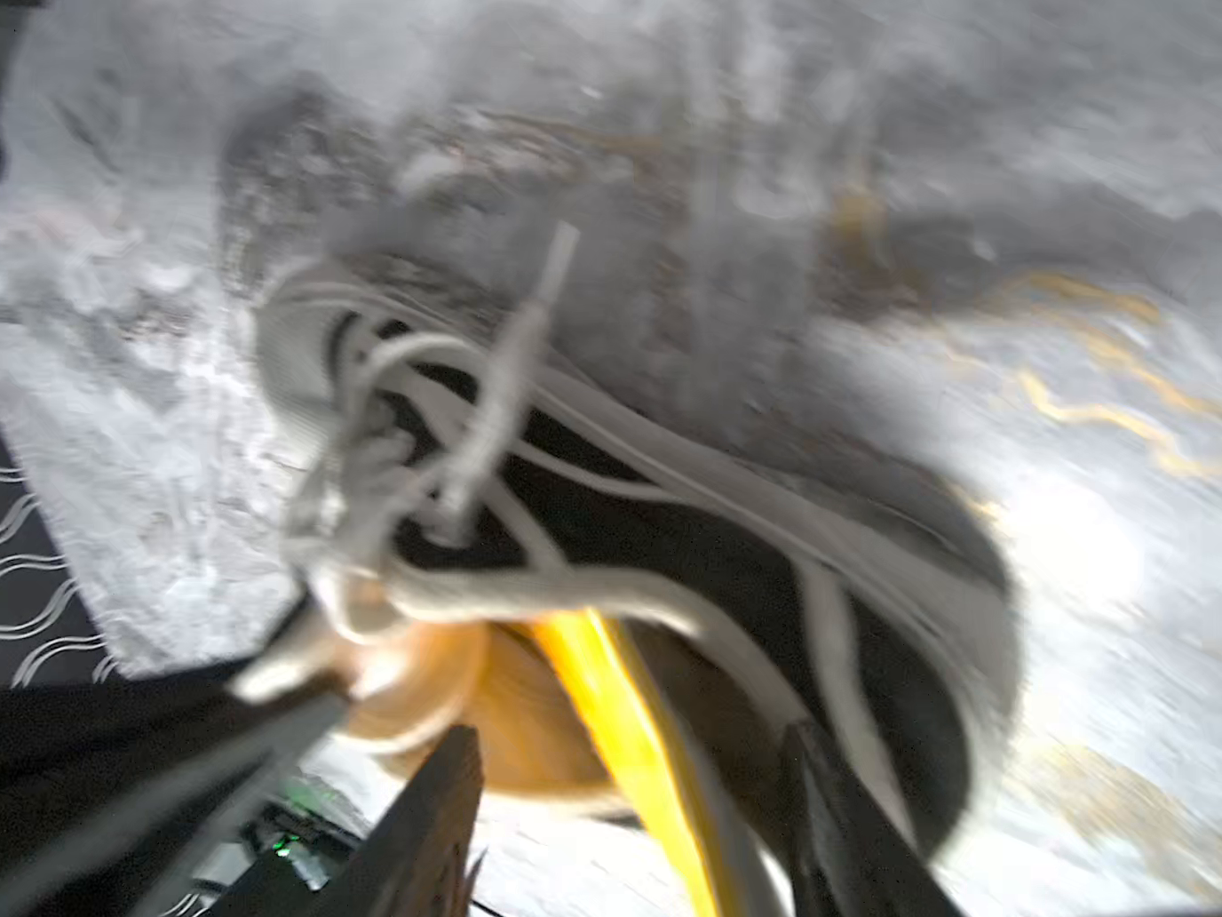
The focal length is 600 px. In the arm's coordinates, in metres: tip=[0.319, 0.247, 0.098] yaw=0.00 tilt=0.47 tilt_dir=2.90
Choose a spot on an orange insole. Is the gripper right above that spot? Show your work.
Orange insole: pixel (612, 691)
Where the gripper would land: (778, 504)
Gap right in the image ~ -0.016 m
Gap up in the image ~ -0.011 m
Image right, in the arm's axes = (cos(yaw), sin(yaw)) = (cos(0.00), sin(0.00)) = (1.000, 0.000)
Image up, in the arm's axes = (-sin(yaw), cos(yaw)) = (0.000, 1.000)
Move = gap right * image right + gap up * image up = -0.016 * (1.000, 0.000) + (-0.011) * (0.000, 1.000) = (-0.016, -0.011) m
Target = tip + move = (0.319, 0.247) + (-0.016, -0.011) = (0.303, 0.236) m
Length of the move = sqrt((-0.016)**2 + (-0.011)**2) = 0.019 m
Lined up (within 0.02 m)? 0.019 < 0.02, so yes
